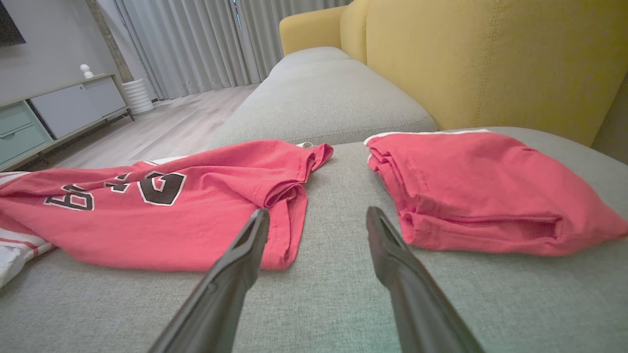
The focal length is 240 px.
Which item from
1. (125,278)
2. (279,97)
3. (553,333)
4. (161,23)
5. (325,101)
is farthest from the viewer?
(161,23)

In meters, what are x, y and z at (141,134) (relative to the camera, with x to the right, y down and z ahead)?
(-1.488, -0.535, 2.053)

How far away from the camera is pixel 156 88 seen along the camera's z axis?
3.311m

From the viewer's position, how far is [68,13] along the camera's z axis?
7.224 ft

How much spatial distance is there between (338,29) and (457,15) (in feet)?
7.066

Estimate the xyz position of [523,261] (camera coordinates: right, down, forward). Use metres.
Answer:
(0.148, 0.046, 0.167)

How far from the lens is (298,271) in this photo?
0.184 metres

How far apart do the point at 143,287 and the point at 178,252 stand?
3.5 centimetres

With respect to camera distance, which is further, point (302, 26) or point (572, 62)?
point (302, 26)

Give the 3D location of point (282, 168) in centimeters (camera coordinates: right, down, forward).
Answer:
(-3.8, -3.3, 28.8)

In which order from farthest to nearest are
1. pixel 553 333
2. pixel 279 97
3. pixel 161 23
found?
pixel 161 23, pixel 279 97, pixel 553 333

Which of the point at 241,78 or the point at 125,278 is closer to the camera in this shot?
the point at 125,278

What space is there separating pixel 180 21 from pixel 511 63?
3.745 metres

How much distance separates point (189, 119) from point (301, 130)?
208.5cm

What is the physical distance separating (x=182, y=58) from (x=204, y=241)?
3.832m

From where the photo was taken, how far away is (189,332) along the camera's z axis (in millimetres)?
63

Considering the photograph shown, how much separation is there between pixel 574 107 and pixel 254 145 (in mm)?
599

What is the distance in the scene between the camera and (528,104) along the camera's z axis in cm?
44.1

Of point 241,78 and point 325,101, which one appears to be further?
point 241,78

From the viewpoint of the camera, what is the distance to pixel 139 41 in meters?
3.000

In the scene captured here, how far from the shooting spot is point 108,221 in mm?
235

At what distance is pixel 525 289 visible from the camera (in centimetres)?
15.2

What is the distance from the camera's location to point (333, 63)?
121.1 cm
